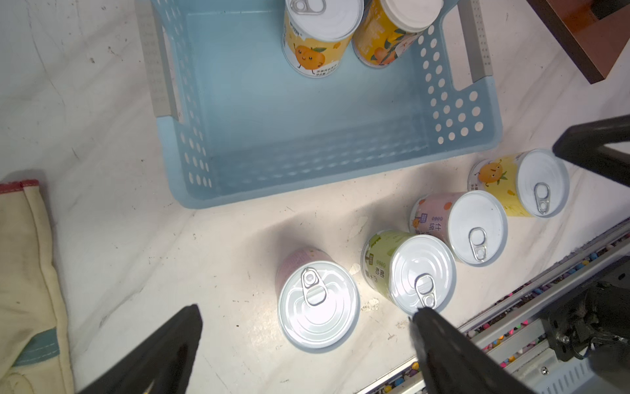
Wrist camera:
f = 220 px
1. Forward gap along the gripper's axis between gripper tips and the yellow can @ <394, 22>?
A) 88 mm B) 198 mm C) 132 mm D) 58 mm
B
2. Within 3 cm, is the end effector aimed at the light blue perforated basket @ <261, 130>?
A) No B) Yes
A
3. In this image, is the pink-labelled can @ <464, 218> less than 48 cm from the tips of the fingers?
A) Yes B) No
A
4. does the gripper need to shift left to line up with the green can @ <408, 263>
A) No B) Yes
A
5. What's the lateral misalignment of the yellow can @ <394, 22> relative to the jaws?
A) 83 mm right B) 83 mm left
A
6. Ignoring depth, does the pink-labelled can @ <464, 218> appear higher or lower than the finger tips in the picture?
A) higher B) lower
A
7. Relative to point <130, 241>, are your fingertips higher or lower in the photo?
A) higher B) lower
B
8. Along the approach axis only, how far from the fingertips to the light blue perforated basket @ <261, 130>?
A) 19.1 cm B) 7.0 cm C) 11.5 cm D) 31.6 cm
A
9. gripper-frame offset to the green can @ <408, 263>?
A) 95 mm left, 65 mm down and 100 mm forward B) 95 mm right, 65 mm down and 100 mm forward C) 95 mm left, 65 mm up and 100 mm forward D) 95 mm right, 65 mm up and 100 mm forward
B
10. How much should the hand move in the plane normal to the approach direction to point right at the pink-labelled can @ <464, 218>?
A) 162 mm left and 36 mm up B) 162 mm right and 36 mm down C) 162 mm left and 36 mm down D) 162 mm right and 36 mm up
B
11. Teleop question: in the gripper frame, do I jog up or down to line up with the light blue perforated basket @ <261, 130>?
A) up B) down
A
